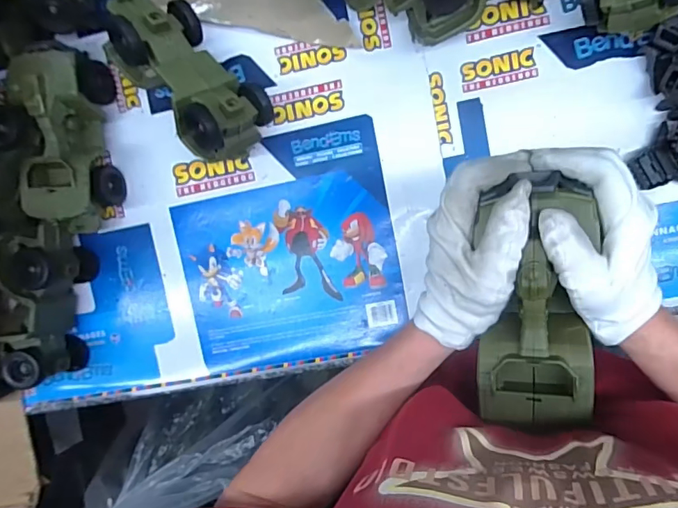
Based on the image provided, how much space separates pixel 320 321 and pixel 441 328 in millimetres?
245

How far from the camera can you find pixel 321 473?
0.336m

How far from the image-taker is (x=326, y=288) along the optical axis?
557 mm

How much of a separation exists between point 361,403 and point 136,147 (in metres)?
0.421

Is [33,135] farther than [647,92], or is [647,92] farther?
[33,135]

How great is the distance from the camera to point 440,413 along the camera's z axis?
308mm

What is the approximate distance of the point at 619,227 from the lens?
11.11 inches

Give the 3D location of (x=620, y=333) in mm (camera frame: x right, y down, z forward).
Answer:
(195, 55, 304)

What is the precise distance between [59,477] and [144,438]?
0.554 meters

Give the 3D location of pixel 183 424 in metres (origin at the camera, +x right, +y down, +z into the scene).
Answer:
(-0.267, 0.299, 0.851)

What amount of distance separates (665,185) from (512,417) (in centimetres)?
31.2

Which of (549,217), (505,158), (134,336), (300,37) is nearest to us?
(549,217)

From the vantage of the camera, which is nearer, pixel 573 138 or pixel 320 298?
pixel 573 138

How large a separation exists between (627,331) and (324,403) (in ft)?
0.740

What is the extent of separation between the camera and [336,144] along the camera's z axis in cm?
54.5

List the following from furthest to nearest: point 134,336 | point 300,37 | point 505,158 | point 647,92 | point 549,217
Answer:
point 134,336 > point 300,37 > point 647,92 > point 505,158 > point 549,217

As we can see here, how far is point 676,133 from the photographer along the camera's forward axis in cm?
44.3

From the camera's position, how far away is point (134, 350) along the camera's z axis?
617 millimetres

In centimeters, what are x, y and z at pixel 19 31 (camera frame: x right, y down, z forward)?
(-33.7, -23.6, 57.9)

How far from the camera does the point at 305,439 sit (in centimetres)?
34.8

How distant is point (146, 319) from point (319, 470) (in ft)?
1.173

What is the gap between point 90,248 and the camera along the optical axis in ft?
2.027

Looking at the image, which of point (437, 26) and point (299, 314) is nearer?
point (437, 26)
